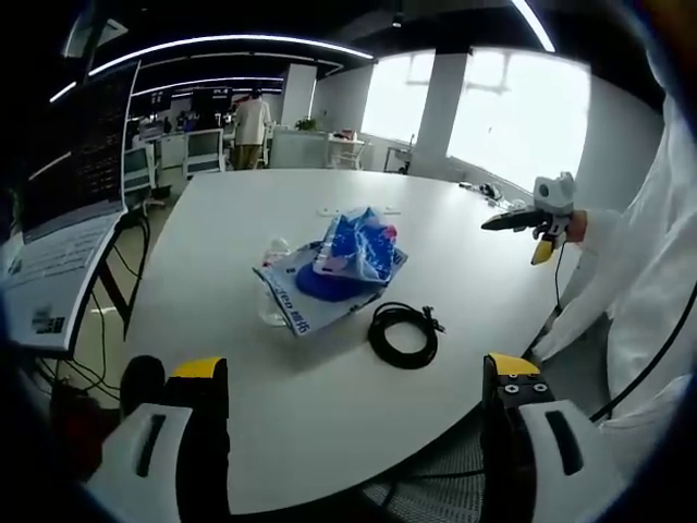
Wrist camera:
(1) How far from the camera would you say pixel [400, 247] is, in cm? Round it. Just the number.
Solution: 55
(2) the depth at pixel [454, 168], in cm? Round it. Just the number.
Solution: 266
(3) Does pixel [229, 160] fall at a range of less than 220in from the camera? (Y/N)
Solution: Y
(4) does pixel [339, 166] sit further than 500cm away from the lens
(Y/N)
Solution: N
